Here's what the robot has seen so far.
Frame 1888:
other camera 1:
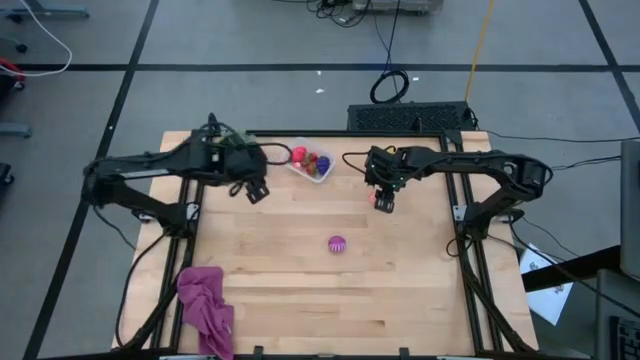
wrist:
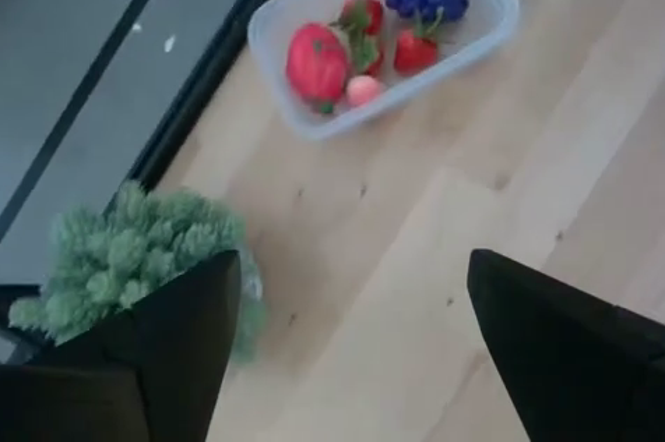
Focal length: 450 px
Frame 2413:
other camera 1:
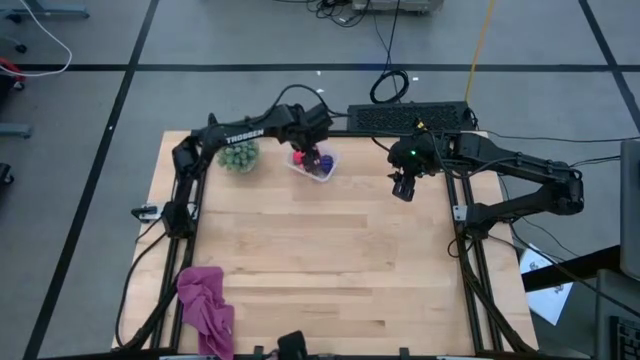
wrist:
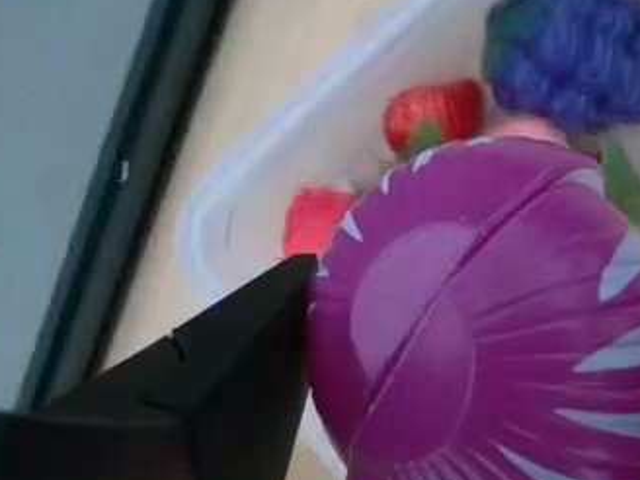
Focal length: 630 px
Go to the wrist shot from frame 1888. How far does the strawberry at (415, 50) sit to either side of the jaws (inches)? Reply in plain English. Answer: To be in line with the strawberry at (415, 50), the fingertips should slide 2.4 inches right.
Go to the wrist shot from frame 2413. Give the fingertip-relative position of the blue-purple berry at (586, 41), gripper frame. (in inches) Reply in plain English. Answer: Relative to the gripper's fingertips, the blue-purple berry at (586, 41) is positioned 1.4 inches right, 1.3 inches up and 2.8 inches forward.
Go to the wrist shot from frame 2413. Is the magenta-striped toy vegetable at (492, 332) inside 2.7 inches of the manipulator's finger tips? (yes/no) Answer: yes
